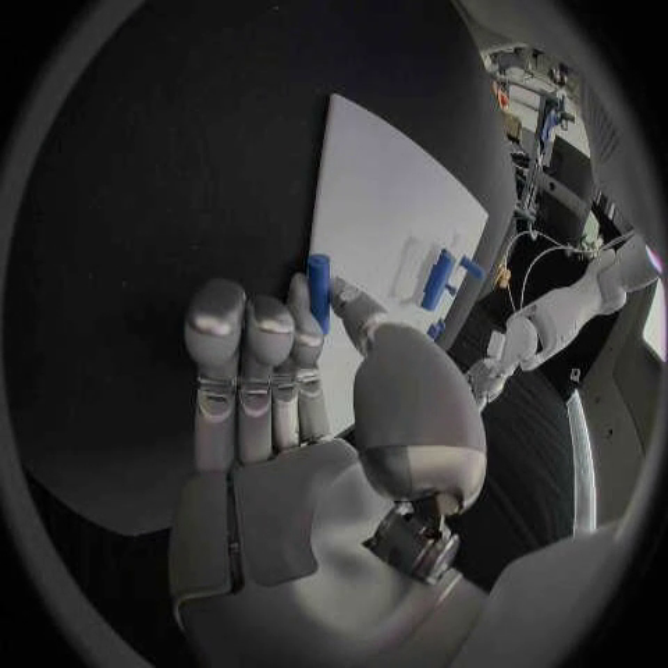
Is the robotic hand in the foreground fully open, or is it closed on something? The thumb and a finger of the hand are closed in a pinch around an object.
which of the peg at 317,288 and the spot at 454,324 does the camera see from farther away the spot at 454,324
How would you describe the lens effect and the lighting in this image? The image has strong fisheye distortion with dark, rounded edges, and the lighting is rather dim apart from a few bright areas at the right.
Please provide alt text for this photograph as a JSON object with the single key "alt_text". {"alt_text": "Fisheye view of a grey robotic hand pinching a blue cylindrical piece over a white board on a dark table, with more blue pieces and another robotic arm to the right."}
